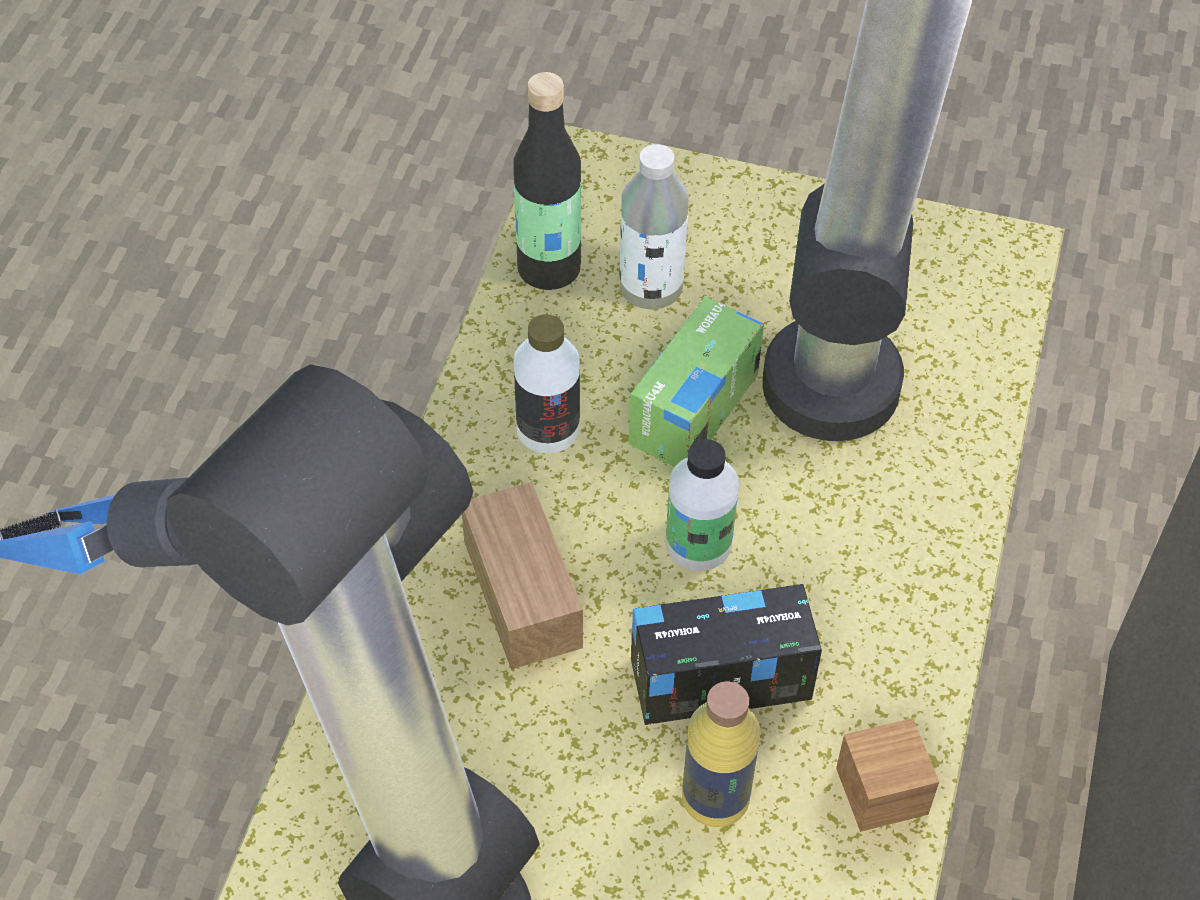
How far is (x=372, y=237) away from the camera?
2826 mm

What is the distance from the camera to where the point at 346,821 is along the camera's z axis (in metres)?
1.49

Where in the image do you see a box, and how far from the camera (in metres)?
[724,649], 1.493 metres

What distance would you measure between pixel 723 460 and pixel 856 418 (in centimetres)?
19.5

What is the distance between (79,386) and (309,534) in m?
1.76

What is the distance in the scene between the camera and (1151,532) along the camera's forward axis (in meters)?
2.53

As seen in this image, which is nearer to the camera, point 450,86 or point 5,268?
point 5,268

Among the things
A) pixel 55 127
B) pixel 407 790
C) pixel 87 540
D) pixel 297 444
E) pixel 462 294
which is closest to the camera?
pixel 297 444

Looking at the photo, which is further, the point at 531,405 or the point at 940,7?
the point at 531,405

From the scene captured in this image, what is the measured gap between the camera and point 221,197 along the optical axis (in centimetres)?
287.0

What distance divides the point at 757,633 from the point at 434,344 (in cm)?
129.1

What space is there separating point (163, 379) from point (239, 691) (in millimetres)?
511

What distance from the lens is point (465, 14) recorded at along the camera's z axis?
3110 millimetres

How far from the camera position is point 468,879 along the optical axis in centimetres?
129.8

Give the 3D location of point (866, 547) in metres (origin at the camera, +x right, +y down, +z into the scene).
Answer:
(0.226, 0.083, 1.645)

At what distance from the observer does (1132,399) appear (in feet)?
8.73

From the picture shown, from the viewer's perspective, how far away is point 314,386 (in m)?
1.03

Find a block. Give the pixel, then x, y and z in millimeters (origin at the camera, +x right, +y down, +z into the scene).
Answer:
(522, 576), at (-62, 101, 1553)

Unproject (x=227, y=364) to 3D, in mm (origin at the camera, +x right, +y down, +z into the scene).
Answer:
(-516, -118, 2684)
